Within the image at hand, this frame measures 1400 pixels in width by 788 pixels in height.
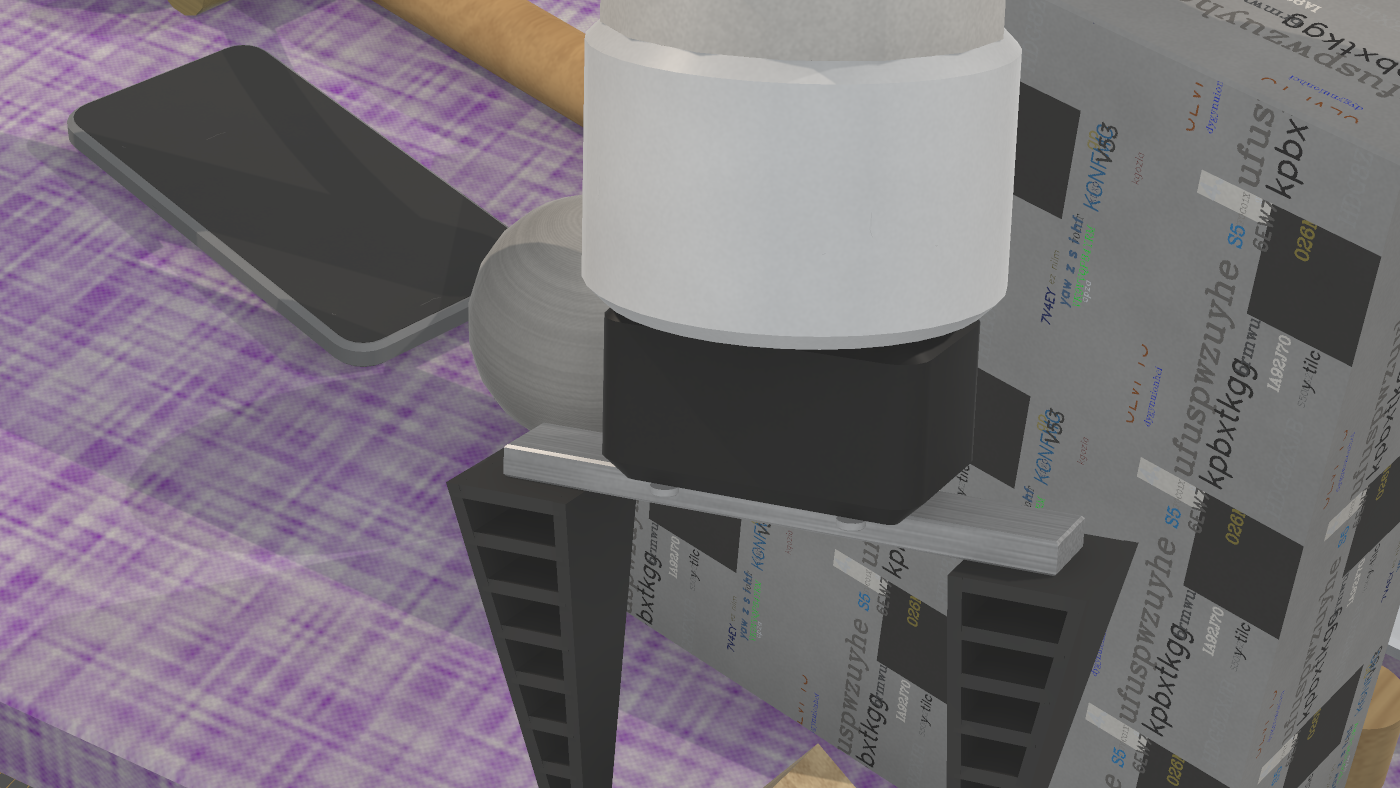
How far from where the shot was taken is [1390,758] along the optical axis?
66.0cm

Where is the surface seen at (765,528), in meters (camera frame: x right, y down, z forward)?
(0.015, 0.031, 0.644)

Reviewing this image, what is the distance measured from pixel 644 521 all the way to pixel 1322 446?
200 mm

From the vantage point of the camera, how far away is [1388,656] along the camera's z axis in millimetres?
702

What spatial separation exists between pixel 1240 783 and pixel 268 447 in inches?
11.13

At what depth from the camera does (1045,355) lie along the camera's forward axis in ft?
1.833

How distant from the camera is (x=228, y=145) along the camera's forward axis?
2.716 feet

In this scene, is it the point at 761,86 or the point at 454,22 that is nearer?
the point at 761,86

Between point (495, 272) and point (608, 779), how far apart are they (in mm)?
225

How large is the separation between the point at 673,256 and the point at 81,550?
0.311 metres

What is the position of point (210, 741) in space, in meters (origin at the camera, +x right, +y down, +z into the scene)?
(-0.114, 0.081, 0.655)

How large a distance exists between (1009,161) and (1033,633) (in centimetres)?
7.7

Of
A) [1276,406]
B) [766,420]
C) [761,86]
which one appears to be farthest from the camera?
[1276,406]

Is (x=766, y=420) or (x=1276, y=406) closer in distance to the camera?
(x=766, y=420)

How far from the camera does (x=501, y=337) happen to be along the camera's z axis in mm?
709

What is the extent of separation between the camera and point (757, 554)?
650mm

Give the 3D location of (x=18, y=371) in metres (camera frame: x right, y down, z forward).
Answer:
(-0.183, -0.006, 0.755)

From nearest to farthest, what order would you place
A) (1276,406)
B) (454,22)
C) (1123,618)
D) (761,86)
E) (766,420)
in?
(761,86), (766,420), (1276,406), (1123,618), (454,22)

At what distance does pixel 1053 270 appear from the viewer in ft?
1.793

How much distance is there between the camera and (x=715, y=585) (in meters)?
0.667

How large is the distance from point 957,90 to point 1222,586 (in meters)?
0.164

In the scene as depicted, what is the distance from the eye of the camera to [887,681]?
25.21 inches
